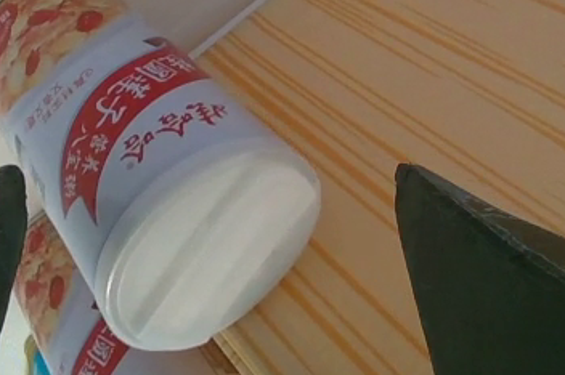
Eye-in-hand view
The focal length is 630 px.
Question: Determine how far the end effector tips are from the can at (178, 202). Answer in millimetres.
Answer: Looks like 9 mm.

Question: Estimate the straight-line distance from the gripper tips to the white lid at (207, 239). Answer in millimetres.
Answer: Estimated at 16 mm.

